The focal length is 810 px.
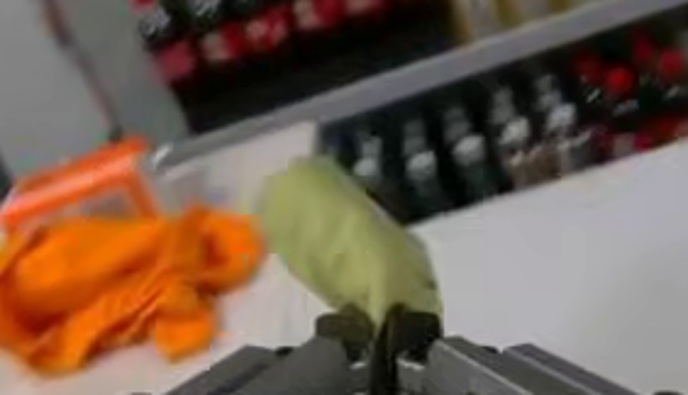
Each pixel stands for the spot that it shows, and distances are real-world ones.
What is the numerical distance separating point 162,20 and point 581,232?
722mm

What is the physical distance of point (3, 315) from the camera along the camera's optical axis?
66.7 centimetres

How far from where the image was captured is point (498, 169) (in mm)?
1194

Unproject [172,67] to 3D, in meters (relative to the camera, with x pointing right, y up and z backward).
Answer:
(-0.242, 0.183, -1.114)

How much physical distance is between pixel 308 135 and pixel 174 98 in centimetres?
38.8

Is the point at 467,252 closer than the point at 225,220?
Yes

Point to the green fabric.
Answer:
[347,235]

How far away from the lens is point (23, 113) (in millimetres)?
1772

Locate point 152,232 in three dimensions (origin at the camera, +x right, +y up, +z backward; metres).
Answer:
(-0.164, -0.029, -0.691)

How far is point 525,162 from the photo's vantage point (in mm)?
1153

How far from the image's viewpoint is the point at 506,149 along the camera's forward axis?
3.868 ft

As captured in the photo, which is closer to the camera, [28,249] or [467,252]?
[467,252]

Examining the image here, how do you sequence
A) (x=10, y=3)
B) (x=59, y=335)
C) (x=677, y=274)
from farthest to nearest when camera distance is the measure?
(x=10, y=3), (x=59, y=335), (x=677, y=274)

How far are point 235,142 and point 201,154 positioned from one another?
5.9 centimetres

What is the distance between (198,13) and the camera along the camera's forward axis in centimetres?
108.4

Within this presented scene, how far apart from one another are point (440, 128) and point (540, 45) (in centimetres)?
24.9

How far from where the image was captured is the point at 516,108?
1.225 m

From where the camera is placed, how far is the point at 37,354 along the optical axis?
2.187 feet
